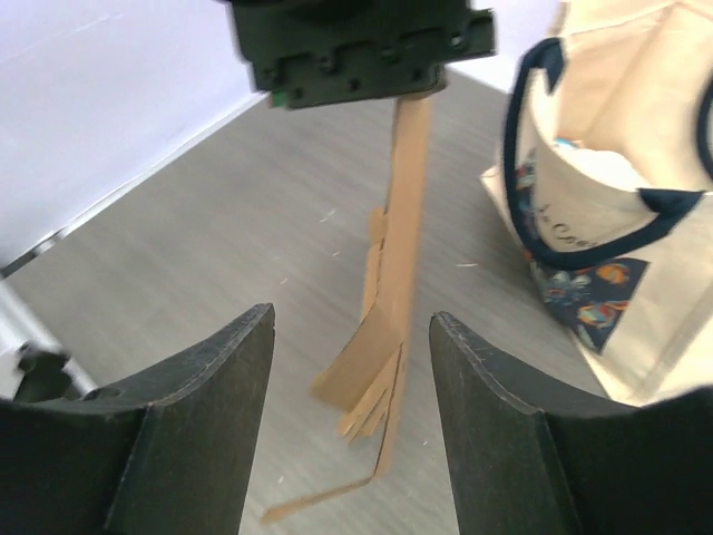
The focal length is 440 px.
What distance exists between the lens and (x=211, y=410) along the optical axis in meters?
0.090

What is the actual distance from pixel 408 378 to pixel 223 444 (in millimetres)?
373

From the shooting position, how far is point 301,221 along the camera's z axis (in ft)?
1.862

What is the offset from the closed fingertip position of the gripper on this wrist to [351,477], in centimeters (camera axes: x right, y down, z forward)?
(-0.3, 17.8, 25.4)

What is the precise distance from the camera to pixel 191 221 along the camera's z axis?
0.570m

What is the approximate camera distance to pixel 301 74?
141 mm

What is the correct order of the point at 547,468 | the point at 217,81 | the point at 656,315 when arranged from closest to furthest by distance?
the point at 547,468
the point at 656,315
the point at 217,81

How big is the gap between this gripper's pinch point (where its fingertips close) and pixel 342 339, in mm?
335

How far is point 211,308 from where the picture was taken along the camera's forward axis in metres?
0.501

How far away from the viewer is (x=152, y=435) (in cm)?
6.4

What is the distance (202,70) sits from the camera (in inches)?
25.98

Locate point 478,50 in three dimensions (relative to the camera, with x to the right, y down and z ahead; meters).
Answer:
(0.034, -0.061, 0.123)

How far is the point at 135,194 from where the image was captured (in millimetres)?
596

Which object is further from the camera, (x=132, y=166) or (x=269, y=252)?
(x=132, y=166)

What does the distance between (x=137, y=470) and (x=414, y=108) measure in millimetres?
156

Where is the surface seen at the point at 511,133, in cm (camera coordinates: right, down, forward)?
(14.0, -12.2, 39.6)

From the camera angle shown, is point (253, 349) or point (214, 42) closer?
point (253, 349)

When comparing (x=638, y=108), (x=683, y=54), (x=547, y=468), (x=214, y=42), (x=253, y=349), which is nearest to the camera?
(x=547, y=468)

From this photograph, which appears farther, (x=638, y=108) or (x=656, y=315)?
(x=638, y=108)

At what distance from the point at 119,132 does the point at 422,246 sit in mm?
456

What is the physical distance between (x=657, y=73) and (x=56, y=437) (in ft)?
1.921

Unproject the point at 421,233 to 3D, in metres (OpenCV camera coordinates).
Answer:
(0.080, -0.043, 0.554)

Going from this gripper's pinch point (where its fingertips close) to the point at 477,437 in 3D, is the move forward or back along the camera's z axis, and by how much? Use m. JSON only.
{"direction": "back", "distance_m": 0.055}

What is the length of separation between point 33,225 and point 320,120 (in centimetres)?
42.7

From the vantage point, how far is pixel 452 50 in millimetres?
123

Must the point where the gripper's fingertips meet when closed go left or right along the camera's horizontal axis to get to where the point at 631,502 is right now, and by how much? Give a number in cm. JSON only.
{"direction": "right", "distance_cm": 3.3}

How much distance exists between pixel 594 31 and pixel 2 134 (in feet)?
2.123
